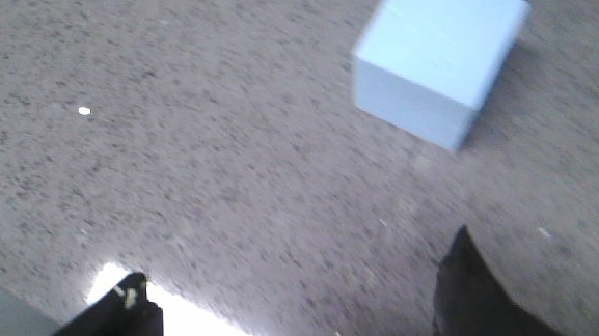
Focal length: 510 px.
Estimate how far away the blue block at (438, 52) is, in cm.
24.0
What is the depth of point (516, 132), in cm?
28.2
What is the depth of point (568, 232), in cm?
26.2
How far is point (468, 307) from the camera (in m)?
0.095
